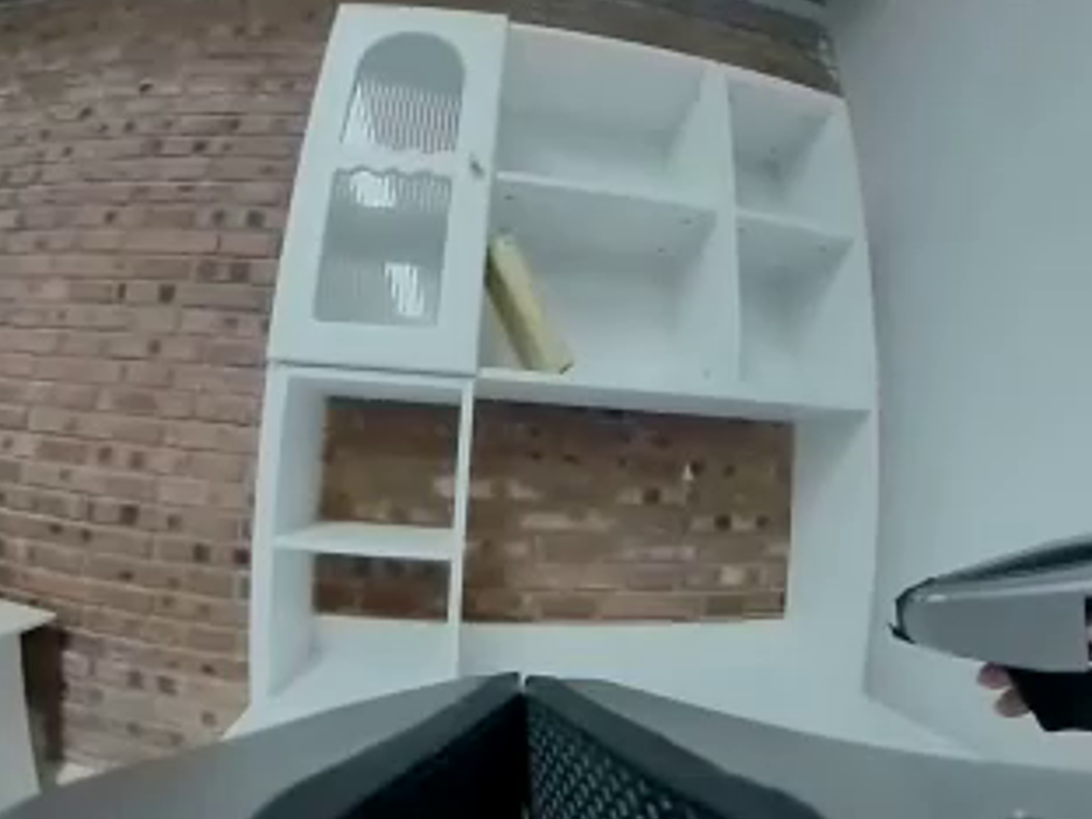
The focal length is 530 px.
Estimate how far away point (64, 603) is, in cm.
89.0
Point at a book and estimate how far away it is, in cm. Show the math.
Location: (519, 309)
Opposite edges: (490, 242), (550, 372)
Apparent size = √((550 − 490)² + (372 − 242)²) = 143 px
True size ≈ 22.3 cm
Depth = focal length × true size ÷ apparent size = 530 × 22.3 ÷ 143 = 82.7 cm
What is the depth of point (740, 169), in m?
1.122
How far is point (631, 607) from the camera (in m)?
1.080
